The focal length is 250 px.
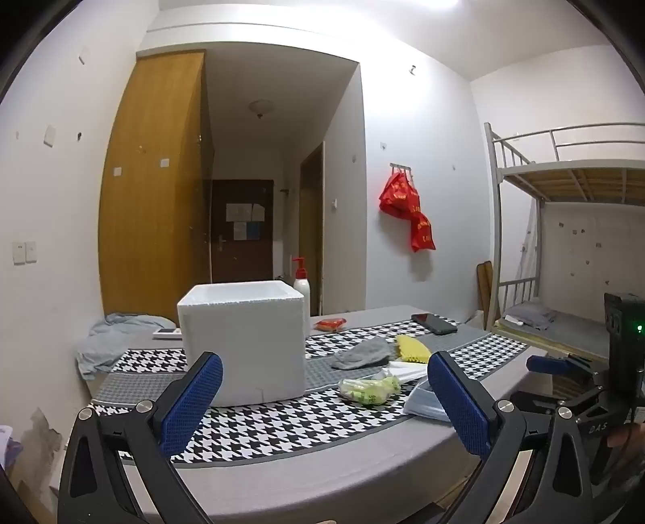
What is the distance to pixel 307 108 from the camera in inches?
94.39

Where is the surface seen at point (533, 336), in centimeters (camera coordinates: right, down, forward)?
(129.9, 35.0, 110.6)

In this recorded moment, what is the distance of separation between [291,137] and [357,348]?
3660 mm

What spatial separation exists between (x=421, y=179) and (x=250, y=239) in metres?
2.936

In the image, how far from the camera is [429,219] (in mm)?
1865

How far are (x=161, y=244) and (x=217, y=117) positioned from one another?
2.130m

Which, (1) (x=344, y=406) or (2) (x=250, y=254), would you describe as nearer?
(1) (x=344, y=406)

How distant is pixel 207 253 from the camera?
3.300 meters

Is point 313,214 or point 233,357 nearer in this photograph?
point 233,357

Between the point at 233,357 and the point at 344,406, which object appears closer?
the point at 233,357

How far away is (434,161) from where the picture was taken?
5.990ft

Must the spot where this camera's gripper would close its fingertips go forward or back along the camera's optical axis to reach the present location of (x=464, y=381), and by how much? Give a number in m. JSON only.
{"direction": "back", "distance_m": 0.052}

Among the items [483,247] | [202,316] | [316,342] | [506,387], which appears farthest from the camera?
[483,247]

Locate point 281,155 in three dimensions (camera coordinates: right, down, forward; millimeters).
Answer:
(-737, -2163, 3882)

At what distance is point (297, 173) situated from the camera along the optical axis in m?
3.155

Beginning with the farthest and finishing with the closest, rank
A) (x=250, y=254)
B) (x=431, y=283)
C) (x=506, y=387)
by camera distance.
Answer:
1. (x=250, y=254)
2. (x=431, y=283)
3. (x=506, y=387)

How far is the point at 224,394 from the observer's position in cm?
31.1

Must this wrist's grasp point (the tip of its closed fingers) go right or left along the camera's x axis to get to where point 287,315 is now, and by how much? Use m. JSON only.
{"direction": "left", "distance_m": 0.049}

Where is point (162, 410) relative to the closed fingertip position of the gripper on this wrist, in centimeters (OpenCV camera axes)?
(-5.5, 1.0, -6.8)

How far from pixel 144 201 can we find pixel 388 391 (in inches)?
64.55

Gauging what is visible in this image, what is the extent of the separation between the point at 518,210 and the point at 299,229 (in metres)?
2.609

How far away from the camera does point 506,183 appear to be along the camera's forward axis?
1916 mm

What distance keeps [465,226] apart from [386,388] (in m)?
2.235

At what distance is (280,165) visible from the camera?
3.901 meters

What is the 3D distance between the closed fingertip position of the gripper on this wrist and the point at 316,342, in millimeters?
467

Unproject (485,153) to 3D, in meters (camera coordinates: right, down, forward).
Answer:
(1.819, -1.428, 2.091)

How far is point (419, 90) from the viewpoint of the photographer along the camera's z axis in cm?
169.4
